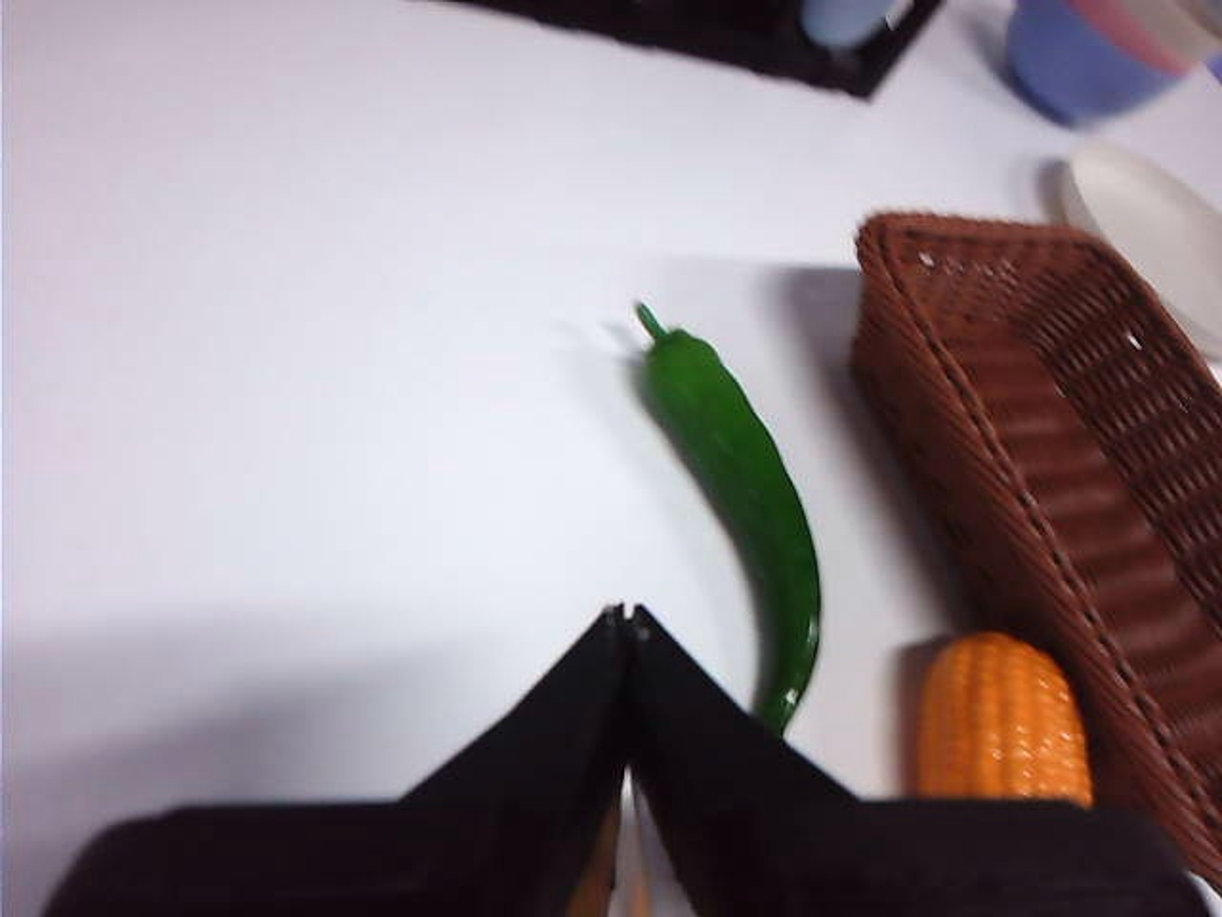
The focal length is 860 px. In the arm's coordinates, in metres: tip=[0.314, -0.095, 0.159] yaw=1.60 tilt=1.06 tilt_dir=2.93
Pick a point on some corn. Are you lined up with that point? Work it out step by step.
Corn: at (1003, 736)
Going straight down, the gripper lands at: (427, 848)
Error right in the image ≈ 0.172 m
Error up in the image ≈ 0.039 m
Image right, in the arm's axes = (cos(yaw), sin(yaw)) = (cos(1.60), sin(1.60)) = (-0.029, 1.000)
Image up, in the arm's axes = (-sin(yaw), cos(yaw)) = (-1.000, -0.029)
Move = error right × image right + error up × image up = 0.172 × (-0.029, 1.000) + 0.039 × (-1.000, -0.029) = (-0.044, 0.171) m
Target = tip + move = (0.314, -0.095) + (-0.044, 0.171) = (0.270, 0.076) m
Length of the move = √((-0.044)² + 0.171²) = 0.177 m
Lined up (within 0.02 m)? 0.177 ≥ 0.02, so no
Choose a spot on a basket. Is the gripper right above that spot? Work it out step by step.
Basket: at (1051, 409)
Going straight down, the gripper lands at: (427, 848)
Error right in the image ≈ 0.287 m
Error up in the image ≈ 0.231 m
Image right, in the arm's axes = (cos(yaw), sin(yaw)) = (cos(1.60), sin(1.60)) = (-0.029, 1.000)
Image up, in the arm's axes = (-sin(yaw), cos(yaw)) = (-1.000, -0.029)
Move = error right × image right + error up × image up = 0.287 × (-0.029, 1.000) + 0.231 × (-1.000, -0.029) = (-0.239, 0.280) m
Target = tip + move = (0.314, -0.095) + (-0.239, 0.280) = (0.075, 0.185) m
Length of the move = √((-0.239)² + 0.280²) = 0.368 m
Lined up (within 0.02 m)? 0.368 ≥ 0.02, so no
